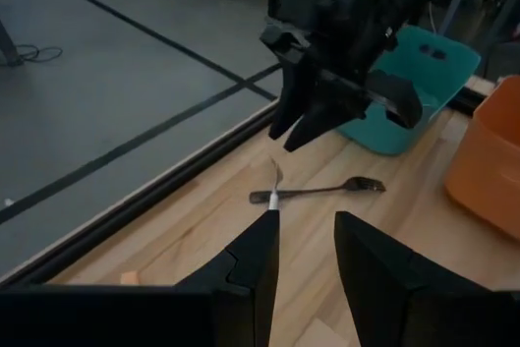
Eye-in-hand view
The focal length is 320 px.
L/R of the dark fork at 316,192 w.r.t. gripper	Right.
fingertips to the dark fork at 316,192 along approach axis	34 cm.
